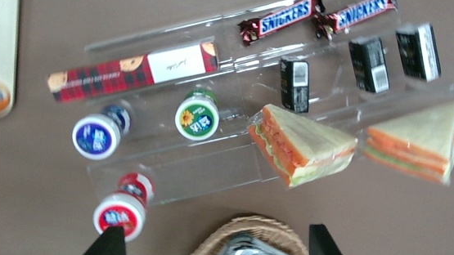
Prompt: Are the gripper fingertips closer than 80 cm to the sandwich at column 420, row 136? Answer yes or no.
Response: yes

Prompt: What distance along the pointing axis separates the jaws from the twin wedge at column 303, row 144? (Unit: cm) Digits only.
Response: 18.9

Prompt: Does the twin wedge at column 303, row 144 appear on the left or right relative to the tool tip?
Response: right

